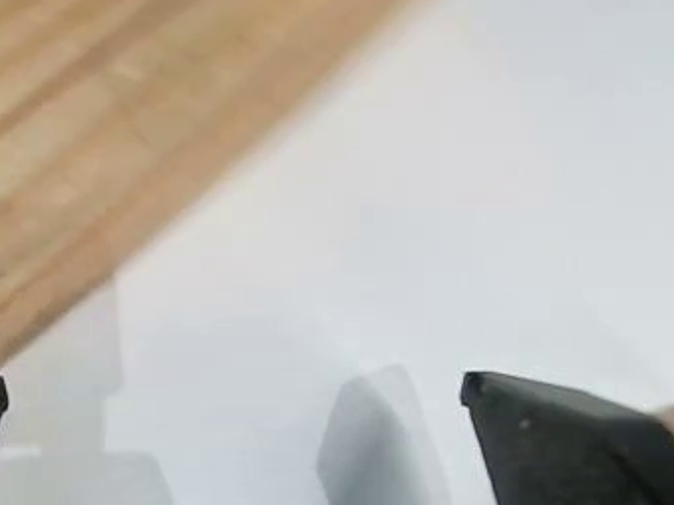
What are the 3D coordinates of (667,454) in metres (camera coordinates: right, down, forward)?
(0.034, 0.021, 0.066)

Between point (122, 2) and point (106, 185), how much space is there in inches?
1.71

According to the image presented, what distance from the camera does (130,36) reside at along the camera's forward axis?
4.88 inches

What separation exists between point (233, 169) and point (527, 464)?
87 millimetres

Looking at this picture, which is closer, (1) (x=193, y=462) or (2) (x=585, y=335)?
(1) (x=193, y=462)

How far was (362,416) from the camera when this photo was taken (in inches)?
4.61

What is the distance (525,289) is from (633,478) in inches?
3.24

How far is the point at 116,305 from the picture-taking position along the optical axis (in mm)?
114

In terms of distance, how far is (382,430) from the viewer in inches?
4.59

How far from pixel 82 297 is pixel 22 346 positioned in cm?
1.4

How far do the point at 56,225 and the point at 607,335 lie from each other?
0.386ft

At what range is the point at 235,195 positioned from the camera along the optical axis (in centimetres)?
13.6

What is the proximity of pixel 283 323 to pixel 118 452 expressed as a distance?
1.64 inches

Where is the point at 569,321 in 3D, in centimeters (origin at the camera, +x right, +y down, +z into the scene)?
(5.1, 1.6, 14.2)

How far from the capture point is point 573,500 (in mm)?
72

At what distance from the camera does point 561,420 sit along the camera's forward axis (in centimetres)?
7.6

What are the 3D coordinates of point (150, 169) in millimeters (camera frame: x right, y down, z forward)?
(-35, -15, 112)

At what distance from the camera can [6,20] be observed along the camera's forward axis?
120 millimetres

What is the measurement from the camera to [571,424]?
0.242 feet
